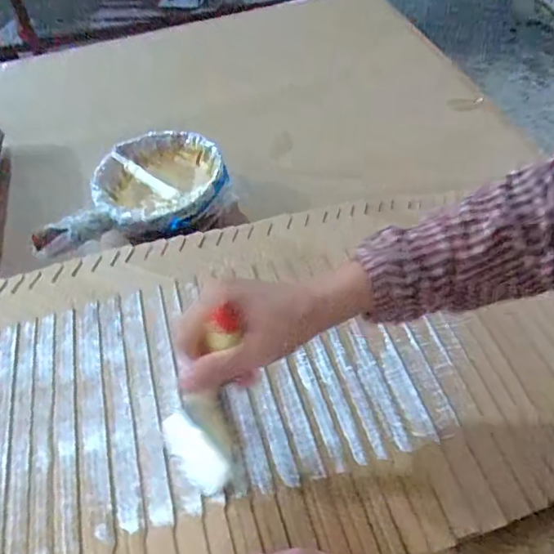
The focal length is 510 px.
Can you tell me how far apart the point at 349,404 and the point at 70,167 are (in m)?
0.738

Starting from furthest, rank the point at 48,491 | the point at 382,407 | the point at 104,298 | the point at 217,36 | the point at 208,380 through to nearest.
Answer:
the point at 217,36 → the point at 104,298 → the point at 382,407 → the point at 48,491 → the point at 208,380

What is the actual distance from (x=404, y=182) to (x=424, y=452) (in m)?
0.876

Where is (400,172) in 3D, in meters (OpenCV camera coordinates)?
(0.292, -0.246, 1.198)

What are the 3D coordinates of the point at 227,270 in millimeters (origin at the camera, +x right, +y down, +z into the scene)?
(-57, -8, 587)

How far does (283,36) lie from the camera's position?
1107 millimetres

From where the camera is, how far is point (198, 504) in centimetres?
42.2

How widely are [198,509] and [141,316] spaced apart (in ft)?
0.699

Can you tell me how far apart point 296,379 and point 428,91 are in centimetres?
69.4

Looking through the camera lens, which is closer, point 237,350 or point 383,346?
point 237,350

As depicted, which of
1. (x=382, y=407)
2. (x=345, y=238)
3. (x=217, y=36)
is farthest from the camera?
(x=217, y=36)

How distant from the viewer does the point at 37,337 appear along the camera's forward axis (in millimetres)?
533

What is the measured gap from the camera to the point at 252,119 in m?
1.245

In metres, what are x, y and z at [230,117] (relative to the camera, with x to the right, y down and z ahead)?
(-0.121, -0.410, 1.303)

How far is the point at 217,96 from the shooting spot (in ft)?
4.133

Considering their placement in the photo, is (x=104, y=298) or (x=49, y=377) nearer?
(x=49, y=377)

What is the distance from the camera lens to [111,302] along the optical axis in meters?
0.559

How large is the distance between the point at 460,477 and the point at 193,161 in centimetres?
60.4

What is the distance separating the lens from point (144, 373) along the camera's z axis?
500mm

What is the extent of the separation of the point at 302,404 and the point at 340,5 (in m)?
0.763

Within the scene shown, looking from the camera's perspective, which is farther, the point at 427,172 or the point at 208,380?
the point at 427,172

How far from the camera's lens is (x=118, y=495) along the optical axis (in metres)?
0.427

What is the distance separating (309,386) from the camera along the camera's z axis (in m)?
0.493
